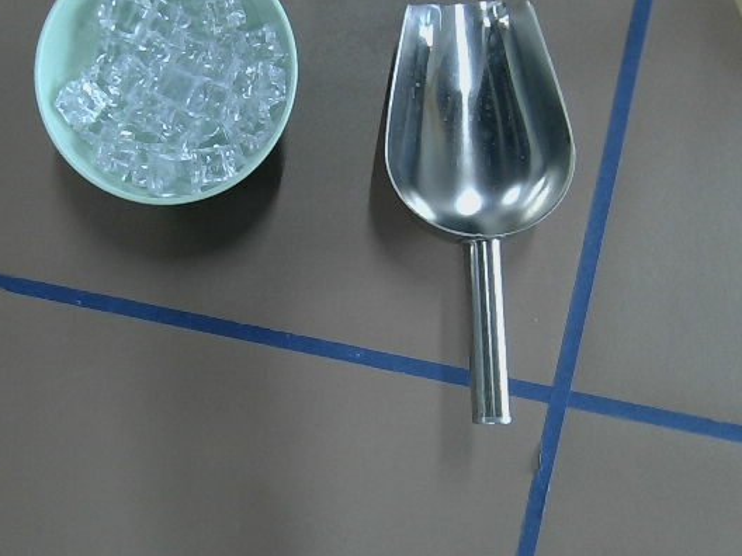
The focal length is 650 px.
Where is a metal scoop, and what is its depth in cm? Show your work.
Pixel: (481, 153)
Endpoints: (479, 3), (479, 421)
Size in pixels = 421 − 3 = 418 px
True size ≈ 23.6 cm
Distance from the camera = focal length × true size / size in pixels = 650 × 23.6 / 418 = 36.7 cm
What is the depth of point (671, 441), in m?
0.375
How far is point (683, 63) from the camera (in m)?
0.375
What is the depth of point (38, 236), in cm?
39.2
